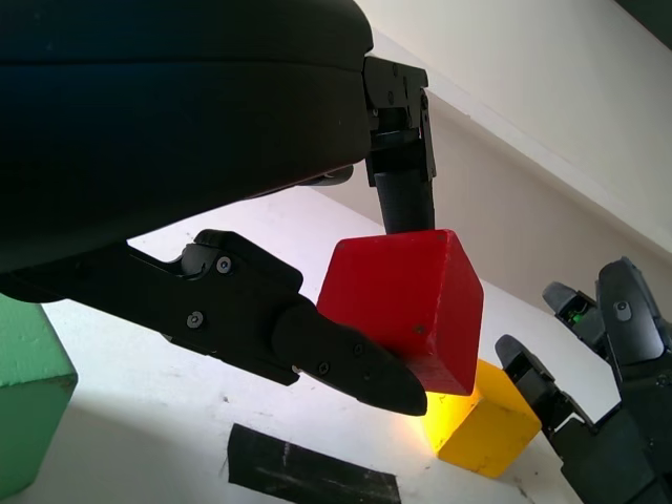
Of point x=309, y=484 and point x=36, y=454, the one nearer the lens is point x=36, y=454.
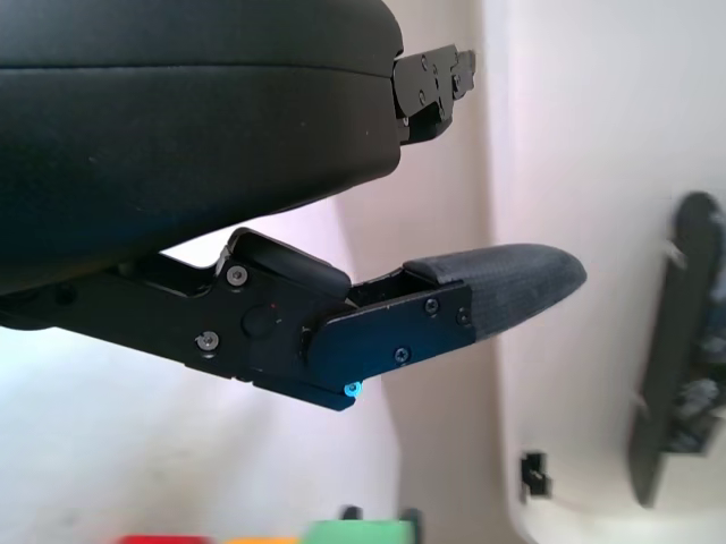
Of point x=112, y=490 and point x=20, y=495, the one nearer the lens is point x=20, y=495.
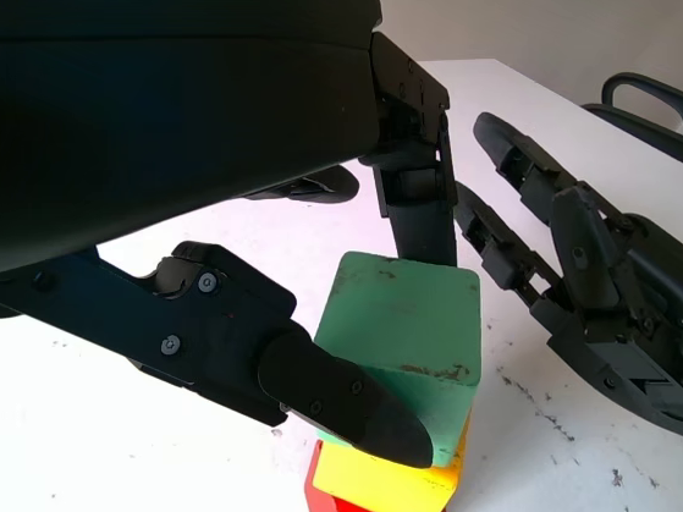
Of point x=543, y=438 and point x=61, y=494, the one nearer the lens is point x=61, y=494.
